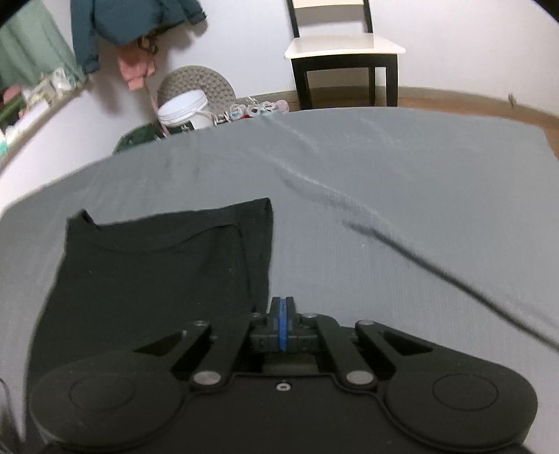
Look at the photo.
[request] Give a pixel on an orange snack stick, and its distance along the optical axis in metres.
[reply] There isn't an orange snack stick in this view.
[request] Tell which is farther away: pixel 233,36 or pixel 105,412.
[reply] pixel 233,36
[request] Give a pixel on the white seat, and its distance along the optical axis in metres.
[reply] 344,47, 0.70 meters
